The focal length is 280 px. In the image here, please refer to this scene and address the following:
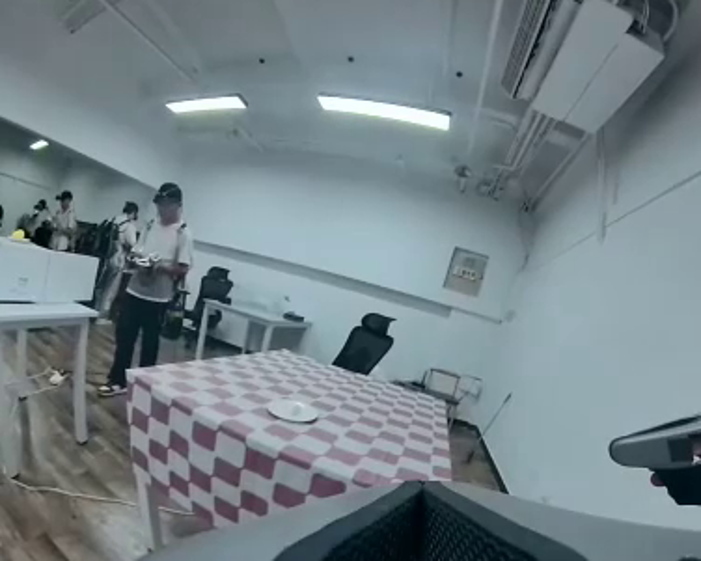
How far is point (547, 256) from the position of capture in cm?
241.4

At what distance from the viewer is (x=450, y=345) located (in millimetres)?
3254

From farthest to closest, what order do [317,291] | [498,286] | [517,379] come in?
[317,291] > [498,286] > [517,379]

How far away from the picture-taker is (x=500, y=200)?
10.914 feet

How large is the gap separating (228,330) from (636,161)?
4.814m

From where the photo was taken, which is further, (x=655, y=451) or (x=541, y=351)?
(x=541, y=351)

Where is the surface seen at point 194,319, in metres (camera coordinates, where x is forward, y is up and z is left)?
(3.670, -0.443, 2.079)

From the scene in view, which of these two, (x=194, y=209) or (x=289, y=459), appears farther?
(x=194, y=209)

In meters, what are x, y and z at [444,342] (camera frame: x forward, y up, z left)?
(3.280, -0.741, -1.150)

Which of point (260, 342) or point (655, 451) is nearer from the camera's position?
point (655, 451)

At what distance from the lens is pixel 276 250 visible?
3986 mm

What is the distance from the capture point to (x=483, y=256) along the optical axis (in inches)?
129.42

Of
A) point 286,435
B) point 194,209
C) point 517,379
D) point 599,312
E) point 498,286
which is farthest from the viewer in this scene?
point 194,209

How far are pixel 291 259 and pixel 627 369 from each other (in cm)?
372.2

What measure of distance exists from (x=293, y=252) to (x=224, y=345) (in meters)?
1.686

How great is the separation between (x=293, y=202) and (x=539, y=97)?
315.5cm

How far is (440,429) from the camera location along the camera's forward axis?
0.916m

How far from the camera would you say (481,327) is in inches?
125.38

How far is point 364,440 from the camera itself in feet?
2.331

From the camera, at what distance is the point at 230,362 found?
114.1 cm

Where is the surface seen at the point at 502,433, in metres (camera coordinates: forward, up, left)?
(2.040, -1.362, -1.349)

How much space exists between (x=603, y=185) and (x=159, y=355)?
4.472 m

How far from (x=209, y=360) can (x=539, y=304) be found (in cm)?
258.5
